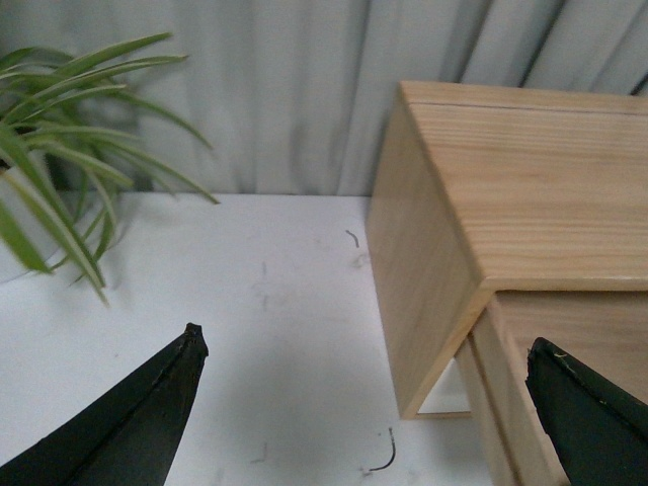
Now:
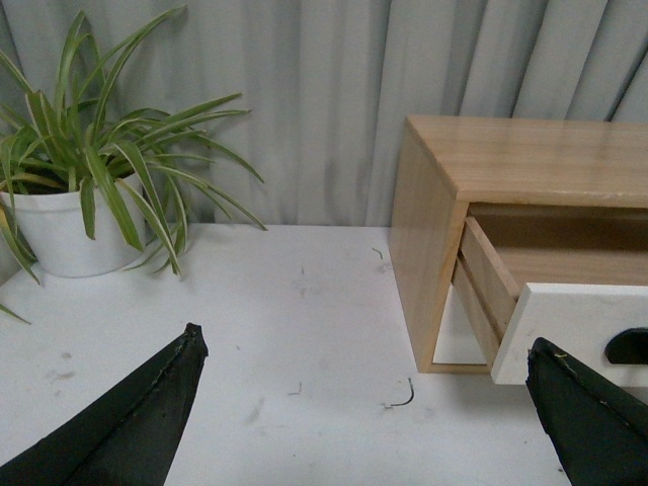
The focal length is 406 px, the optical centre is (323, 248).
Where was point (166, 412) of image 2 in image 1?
on the gripper
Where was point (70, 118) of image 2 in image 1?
out of view
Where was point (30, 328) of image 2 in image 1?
out of view
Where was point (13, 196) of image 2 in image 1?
out of view
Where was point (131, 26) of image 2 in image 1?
out of view
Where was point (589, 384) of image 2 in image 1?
on the gripper
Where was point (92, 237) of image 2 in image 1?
out of view
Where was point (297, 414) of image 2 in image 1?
out of view
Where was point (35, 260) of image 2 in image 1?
out of view
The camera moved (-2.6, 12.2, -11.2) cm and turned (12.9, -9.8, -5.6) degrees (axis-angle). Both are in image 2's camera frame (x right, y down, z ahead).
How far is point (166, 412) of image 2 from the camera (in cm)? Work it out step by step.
Same point in image 1: it moves with the camera, so can't triangulate
Depth by eye: about 8.2 cm
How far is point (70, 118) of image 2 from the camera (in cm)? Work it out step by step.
Same point in image 1: out of view, so can't triangulate
Depth by eye: about 52.0 cm
